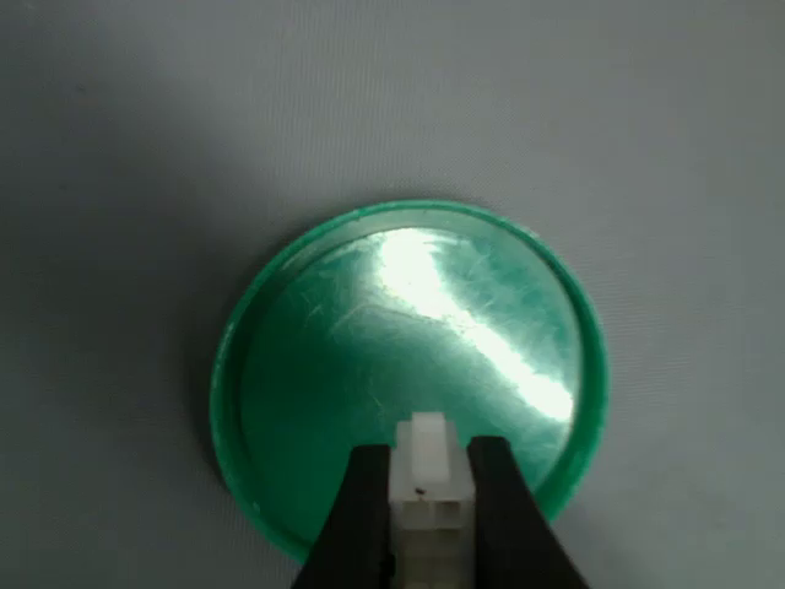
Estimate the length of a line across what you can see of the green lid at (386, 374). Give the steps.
True span ~ 8.5 cm
Endpoints: (210, 404), (602, 338)
Apparent span = sqrt((602 - 210)**2 + (404 - 338)**2) = 398 px
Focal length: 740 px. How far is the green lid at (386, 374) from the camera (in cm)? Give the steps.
Depth = focal length * true span / apparent span = 740 * 8.5 / 398 = 15.8 cm
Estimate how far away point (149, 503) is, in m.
0.164
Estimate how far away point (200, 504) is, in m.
0.166
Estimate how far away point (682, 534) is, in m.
0.186
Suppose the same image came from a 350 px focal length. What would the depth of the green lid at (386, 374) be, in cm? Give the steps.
Depth = focal length * true span / apparent span = 350 * 8.5 / 398 = 7.5 cm
